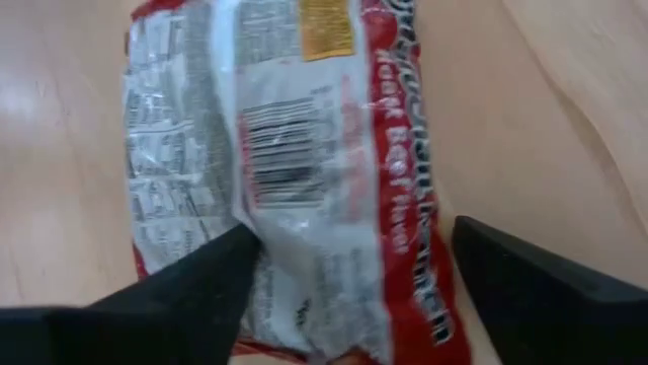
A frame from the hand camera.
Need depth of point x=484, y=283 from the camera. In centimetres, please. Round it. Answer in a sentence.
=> The depth of point x=484, y=283 is 9 centimetres.
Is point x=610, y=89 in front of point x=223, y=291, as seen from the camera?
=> No.
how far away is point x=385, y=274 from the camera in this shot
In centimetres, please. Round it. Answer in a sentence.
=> Measured from the camera, point x=385, y=274 is 9 centimetres away.
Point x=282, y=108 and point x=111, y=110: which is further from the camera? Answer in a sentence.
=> Between point x=282, y=108 and point x=111, y=110, the object deeper in the scene is point x=111, y=110.
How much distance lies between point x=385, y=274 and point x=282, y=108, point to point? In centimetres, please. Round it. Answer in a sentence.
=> The distance separating point x=385, y=274 and point x=282, y=108 is roughly 5 centimetres.
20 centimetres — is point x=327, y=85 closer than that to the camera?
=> Yes.
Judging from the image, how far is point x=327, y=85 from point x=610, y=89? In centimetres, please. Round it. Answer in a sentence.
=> Point x=610, y=89 lies at a distance from point x=327, y=85 of about 10 centimetres.
